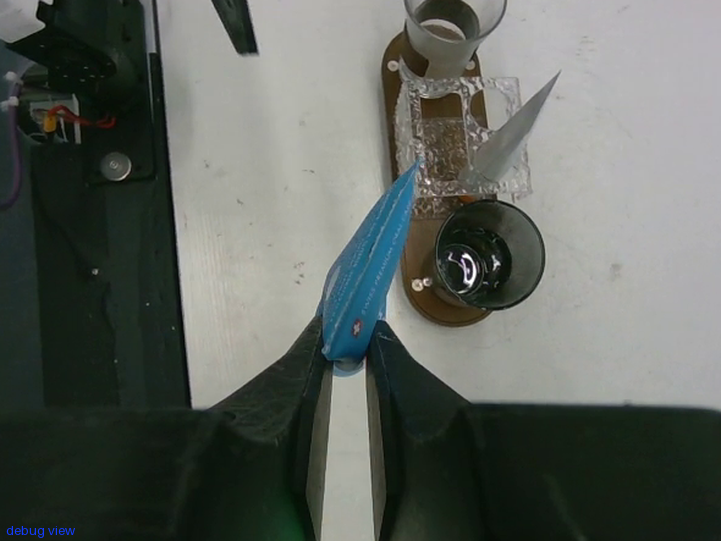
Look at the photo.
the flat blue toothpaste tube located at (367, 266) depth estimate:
0.100 m
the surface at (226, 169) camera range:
0.489 m
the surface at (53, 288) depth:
0.464 m
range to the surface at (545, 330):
0.484 m
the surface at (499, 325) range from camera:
0.482 m
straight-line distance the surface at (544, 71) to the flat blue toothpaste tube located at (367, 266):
0.511 m
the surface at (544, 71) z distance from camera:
0.519 m
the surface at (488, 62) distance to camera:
0.517 m
